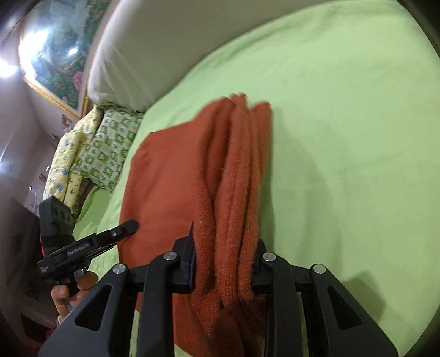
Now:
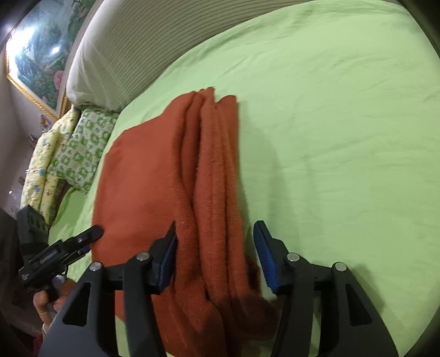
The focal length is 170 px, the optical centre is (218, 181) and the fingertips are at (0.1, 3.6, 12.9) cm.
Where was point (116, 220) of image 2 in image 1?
[143, 219]
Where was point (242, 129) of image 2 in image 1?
[276, 137]
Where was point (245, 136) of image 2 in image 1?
[279, 145]
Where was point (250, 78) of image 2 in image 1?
[282, 85]
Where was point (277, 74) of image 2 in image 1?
[309, 81]
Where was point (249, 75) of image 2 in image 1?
[280, 80]
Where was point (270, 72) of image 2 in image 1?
[301, 79]
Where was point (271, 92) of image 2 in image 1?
[304, 100]
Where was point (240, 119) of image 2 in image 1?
[274, 126]
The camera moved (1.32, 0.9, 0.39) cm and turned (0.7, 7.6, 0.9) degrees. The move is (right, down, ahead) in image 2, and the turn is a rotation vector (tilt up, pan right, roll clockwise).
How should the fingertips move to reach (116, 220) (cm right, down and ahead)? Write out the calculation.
Same point in image 1: (143, 219)
Lens distortion: too large to triangulate
Depth ~ 15.5 cm
Right of the camera ~ -10.9 cm
Down from the camera ~ 4.2 cm
From the fingertips = (right, down, depth) - fingertips = (-10.9, 4.2, 15.5) - (0.1, 3.6, 12.9) = (-11.0, 0.6, 2.6) cm
Between the fingers? no
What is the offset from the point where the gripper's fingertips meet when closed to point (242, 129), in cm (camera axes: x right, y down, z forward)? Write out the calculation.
Same point in image 1: (276, 137)
Lens distortion: too large to triangulate
Depth ~ 15.6 cm
Right of the camera ~ 2.3 cm
Down from the camera ~ -5.0 cm
From the fingertips = (right, down, depth) - fingertips = (2.3, -5.0, 15.6) - (0.1, 3.6, 12.9) = (2.2, -8.6, 2.7) cm
Between the fingers? no
